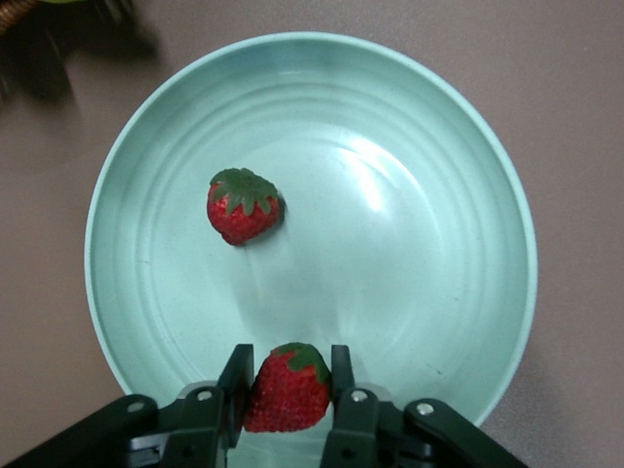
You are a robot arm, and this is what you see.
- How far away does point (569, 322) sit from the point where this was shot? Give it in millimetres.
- 163 millimetres.
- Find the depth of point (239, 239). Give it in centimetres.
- 16.7 centimetres.
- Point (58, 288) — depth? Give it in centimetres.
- 21.7 centimetres.
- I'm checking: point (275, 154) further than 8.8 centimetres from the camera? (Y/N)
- Y.
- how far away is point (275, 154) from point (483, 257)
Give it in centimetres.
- 10.5 centimetres.
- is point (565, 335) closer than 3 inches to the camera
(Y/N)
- N.
